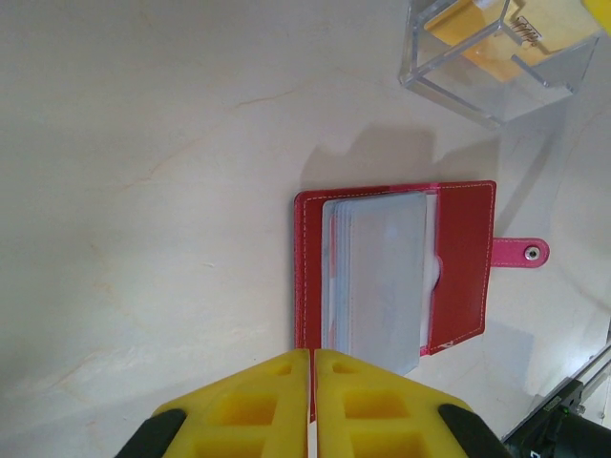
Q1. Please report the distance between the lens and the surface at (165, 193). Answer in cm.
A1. 11.9 cm.

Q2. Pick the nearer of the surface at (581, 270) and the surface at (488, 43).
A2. The surface at (488, 43).

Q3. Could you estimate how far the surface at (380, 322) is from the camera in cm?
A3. 17.9 cm.

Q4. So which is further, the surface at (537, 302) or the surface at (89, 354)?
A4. The surface at (537, 302).

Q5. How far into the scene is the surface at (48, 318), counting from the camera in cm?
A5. 10.3 cm.

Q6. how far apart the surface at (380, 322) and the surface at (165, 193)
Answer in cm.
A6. 11.5 cm.

